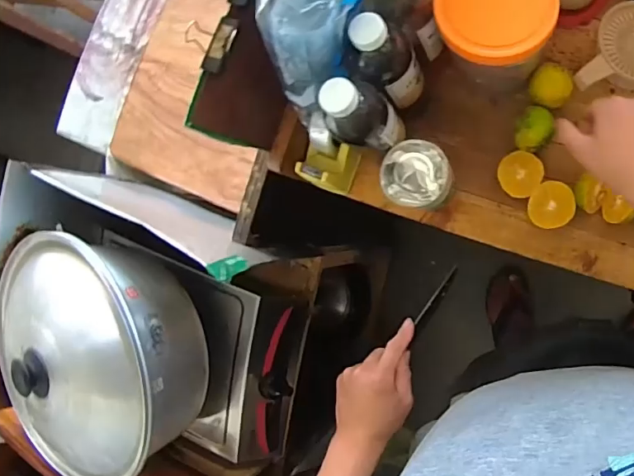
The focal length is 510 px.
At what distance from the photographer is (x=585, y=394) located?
1.133 feet

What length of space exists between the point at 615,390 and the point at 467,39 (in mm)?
343

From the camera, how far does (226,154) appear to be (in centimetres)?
83.8

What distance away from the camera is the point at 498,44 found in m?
0.429

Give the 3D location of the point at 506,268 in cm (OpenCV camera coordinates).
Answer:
(53.7, 9.0, 137.7)

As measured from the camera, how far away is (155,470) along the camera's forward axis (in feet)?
2.613

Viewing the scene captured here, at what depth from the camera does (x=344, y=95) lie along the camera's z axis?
16.51 inches

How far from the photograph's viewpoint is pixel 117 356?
1.817 ft

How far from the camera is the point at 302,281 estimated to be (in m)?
0.811

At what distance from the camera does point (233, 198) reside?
0.834 m

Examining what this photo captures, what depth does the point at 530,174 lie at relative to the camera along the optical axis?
0.564 m

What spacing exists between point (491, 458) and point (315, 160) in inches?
16.58

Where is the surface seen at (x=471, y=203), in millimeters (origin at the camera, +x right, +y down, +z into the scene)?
(191, -43, 611)

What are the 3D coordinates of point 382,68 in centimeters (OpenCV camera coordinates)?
(5.8, -16.6, 48.2)
